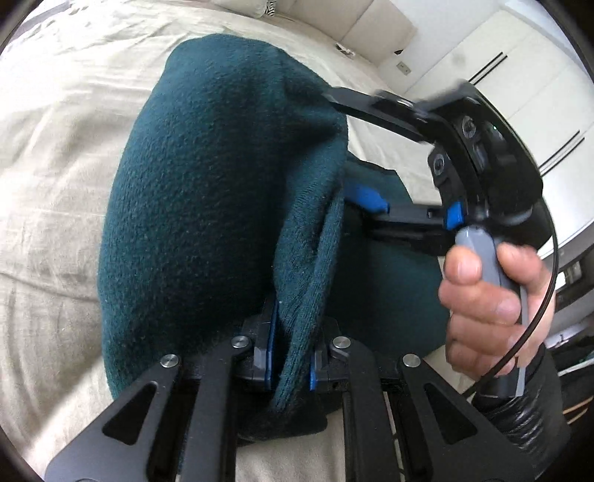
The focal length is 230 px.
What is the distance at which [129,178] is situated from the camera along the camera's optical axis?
76 mm

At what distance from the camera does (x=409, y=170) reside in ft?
1.317

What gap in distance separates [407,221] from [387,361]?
0.346 feet

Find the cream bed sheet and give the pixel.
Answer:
(55, 167)

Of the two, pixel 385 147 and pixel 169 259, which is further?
pixel 385 147

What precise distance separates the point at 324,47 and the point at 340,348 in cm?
117.7

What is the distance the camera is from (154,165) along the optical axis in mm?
78

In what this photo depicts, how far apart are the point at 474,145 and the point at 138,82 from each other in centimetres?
28.5

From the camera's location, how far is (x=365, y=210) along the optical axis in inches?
6.16

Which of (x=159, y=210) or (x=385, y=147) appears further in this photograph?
(x=385, y=147)

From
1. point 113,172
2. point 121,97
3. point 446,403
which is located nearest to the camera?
point 446,403

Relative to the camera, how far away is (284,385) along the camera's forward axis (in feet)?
0.237

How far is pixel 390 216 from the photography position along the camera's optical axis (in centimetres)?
15.3

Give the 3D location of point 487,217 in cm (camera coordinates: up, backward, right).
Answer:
(1.2, -9.6, 11.4)

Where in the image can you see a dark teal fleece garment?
[208,193]

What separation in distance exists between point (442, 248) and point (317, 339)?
12.9 centimetres

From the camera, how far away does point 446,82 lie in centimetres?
138.1

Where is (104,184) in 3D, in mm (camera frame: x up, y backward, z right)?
(35, -109, -122)

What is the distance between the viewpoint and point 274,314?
9.3 centimetres
